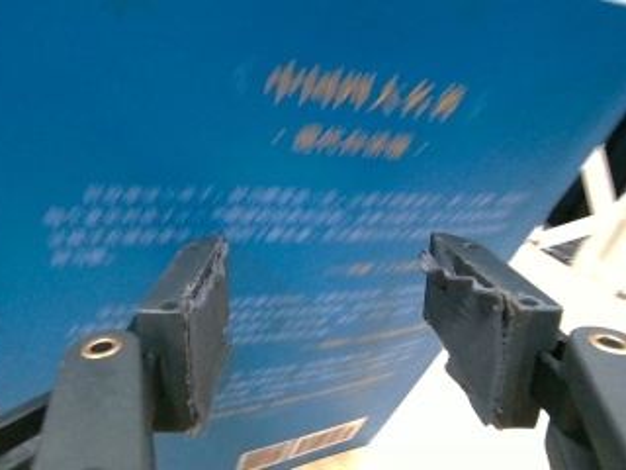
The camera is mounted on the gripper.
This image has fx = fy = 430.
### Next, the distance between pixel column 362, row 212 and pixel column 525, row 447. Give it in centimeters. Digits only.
23.5

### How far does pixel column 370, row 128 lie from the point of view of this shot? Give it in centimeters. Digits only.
11.1

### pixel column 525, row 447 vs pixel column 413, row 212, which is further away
pixel column 525, row 447

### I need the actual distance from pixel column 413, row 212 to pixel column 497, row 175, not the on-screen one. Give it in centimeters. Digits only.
3.0

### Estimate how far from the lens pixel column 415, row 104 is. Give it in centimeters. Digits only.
11.1

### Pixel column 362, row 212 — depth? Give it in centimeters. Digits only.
12.9

